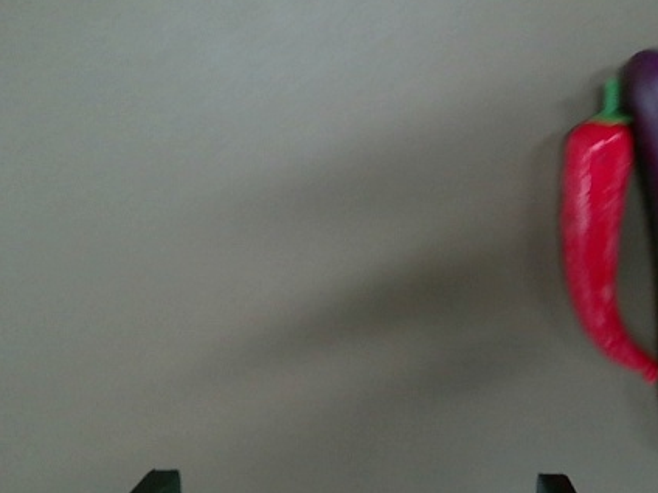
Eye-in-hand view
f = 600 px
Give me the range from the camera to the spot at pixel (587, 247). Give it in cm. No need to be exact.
30 cm
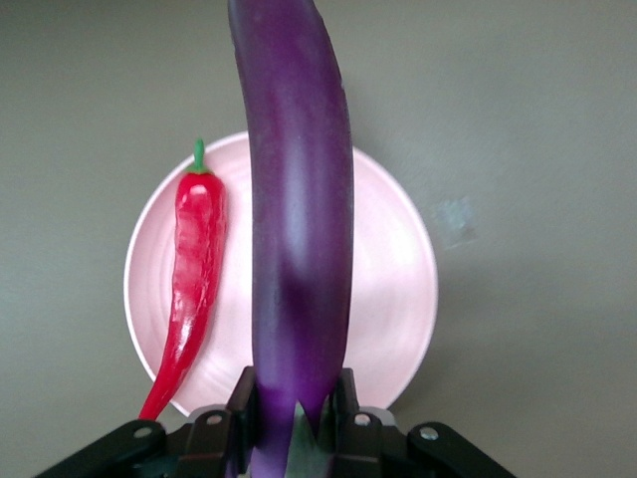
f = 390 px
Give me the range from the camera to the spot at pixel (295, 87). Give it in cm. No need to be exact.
11 cm
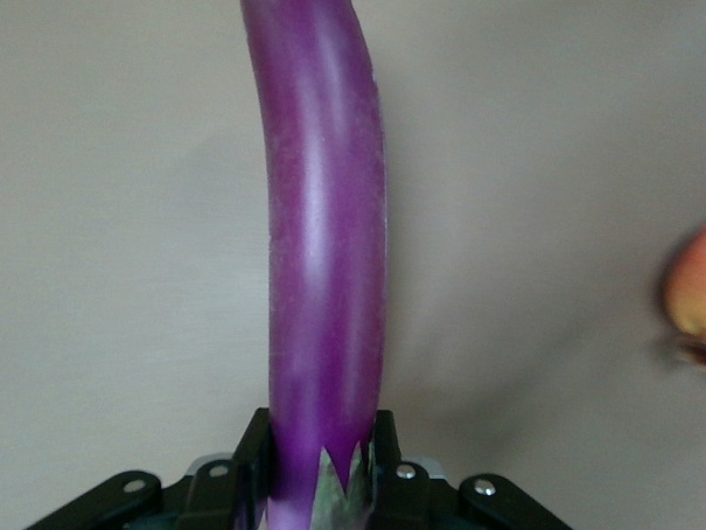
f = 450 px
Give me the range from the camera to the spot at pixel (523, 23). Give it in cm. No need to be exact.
24 cm
